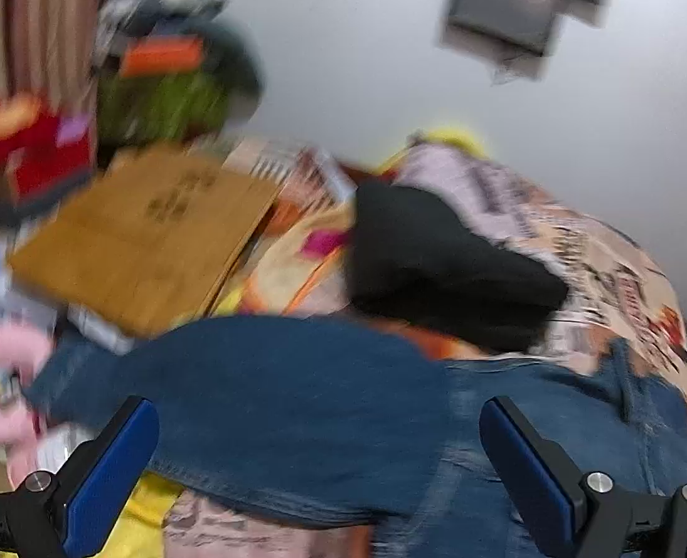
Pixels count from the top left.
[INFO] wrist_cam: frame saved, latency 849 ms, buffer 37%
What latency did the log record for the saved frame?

The log recorded a latency of 849 ms.

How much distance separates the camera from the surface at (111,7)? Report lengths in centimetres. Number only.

114.2

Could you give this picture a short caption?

Gripper facing a heap of clothes and fabrics

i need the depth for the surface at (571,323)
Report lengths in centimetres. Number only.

44.3

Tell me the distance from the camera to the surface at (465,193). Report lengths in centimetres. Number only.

65.2

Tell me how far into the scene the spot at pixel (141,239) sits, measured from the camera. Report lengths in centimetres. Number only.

52.9

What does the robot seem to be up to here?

Probably handling or sorting clothes

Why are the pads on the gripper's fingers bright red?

They're actually blue.

